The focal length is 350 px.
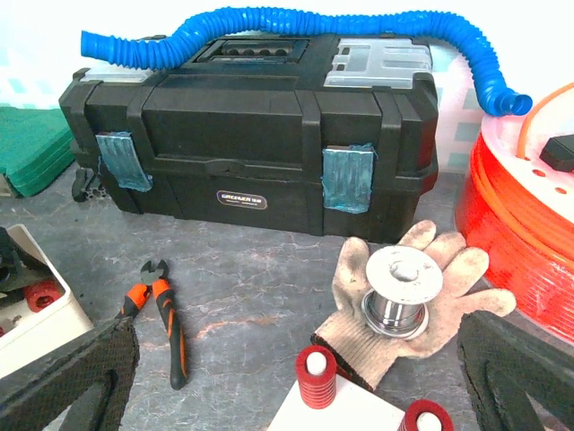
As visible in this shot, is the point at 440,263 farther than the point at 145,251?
No

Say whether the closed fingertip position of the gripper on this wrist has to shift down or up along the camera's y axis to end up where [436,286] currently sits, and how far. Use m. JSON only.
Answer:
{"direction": "down", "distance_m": 0.028}

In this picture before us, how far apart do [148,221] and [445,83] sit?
43.8 cm

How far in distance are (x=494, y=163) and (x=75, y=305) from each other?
408 millimetres

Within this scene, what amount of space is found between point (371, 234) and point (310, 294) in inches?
3.83

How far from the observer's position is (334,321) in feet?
1.050

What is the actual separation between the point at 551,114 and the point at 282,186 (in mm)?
272

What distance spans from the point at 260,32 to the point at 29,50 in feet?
1.418

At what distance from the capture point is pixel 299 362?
0.252m

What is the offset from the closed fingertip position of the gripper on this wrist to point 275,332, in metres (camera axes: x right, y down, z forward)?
(-0.010, 0.084, 0.247)

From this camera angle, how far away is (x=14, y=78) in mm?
632

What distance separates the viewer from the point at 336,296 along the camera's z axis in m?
0.347

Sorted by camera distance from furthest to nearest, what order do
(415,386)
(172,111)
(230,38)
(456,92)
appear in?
(456,92)
(230,38)
(172,111)
(415,386)

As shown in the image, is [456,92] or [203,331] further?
[456,92]

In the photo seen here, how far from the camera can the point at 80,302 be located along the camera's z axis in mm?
387

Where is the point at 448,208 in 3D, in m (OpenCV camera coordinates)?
(0.209, -0.007, 0.442)

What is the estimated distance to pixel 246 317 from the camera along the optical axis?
357 millimetres

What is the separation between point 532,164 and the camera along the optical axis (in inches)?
11.85

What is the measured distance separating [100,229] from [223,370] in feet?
0.905

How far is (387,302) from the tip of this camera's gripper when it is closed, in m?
0.228

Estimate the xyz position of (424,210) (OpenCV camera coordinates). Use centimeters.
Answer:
(17.9, -0.4, 44.4)

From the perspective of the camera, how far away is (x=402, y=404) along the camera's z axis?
286 millimetres

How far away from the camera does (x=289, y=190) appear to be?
14.59 inches

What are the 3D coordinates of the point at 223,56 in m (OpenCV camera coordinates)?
(-0.069, -0.179, 0.394)

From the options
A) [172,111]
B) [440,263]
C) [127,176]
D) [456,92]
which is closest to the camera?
[172,111]

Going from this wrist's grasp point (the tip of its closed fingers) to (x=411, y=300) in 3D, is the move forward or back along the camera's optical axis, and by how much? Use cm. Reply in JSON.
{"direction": "forward", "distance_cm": 18.6}

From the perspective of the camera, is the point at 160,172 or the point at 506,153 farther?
the point at 160,172
